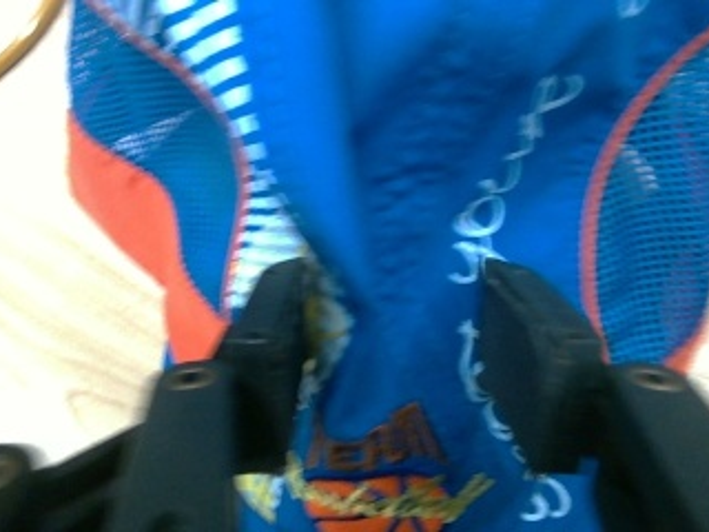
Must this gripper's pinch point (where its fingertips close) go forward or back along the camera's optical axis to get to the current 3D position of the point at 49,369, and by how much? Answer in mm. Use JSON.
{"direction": "forward", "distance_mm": 54}

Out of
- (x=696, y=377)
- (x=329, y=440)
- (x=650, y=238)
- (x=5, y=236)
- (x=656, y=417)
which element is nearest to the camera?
(x=656, y=417)

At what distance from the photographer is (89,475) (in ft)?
0.200

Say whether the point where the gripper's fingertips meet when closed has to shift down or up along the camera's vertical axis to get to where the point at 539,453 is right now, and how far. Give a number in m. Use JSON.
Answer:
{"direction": "down", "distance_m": 0.021}

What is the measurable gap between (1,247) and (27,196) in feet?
0.070

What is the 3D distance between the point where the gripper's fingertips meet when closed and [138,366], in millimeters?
102

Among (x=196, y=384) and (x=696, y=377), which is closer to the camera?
(x=196, y=384)

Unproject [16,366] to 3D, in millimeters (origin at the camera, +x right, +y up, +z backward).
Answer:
(-118, -35, -167)

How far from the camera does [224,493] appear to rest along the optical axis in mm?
48

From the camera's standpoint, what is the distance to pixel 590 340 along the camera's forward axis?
0.224ft

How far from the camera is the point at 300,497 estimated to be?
0.295 feet

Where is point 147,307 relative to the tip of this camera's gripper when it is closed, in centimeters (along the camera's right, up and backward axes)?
(-8.1, -0.8, -5.6)

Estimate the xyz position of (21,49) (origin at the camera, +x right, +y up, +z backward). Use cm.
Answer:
(-13.5, 8.8, -19.4)

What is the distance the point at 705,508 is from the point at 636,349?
68 millimetres

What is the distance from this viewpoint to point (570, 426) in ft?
0.227

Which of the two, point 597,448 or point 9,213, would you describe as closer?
point 597,448

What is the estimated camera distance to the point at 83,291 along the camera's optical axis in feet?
0.564

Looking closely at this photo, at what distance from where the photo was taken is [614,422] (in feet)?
0.204

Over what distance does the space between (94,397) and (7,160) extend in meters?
0.100

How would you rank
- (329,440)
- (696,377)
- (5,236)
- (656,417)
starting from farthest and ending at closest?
(5,236), (696,377), (329,440), (656,417)

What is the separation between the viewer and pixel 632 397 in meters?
0.060

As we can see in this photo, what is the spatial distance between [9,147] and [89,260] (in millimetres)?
60

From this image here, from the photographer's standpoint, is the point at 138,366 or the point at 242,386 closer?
the point at 242,386

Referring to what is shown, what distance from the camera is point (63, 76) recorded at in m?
0.192

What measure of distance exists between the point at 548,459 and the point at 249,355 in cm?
4.7

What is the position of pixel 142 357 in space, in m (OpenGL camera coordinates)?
(-0.073, -0.032, -0.165)
